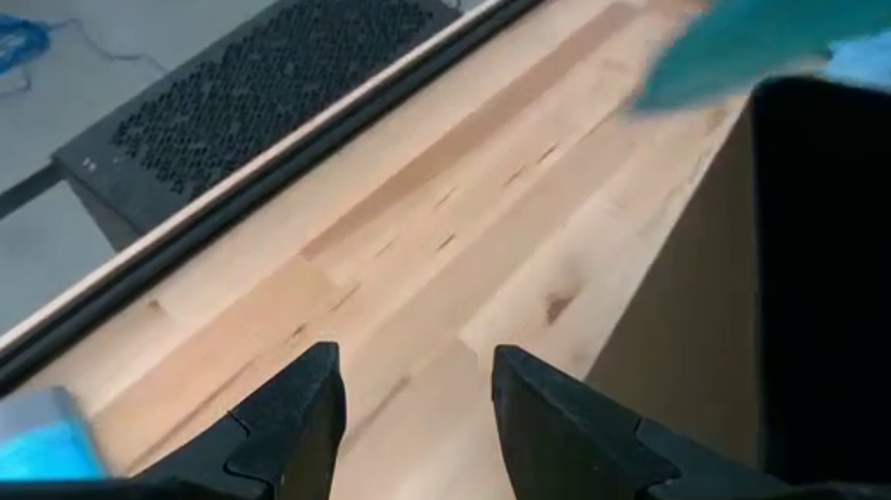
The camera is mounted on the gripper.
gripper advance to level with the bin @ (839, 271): 16 centimeters.
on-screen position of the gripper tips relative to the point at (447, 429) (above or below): Above.
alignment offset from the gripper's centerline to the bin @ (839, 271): 21 centimeters to the right, 3 centimeters down.
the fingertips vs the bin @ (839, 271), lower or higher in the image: Lower.
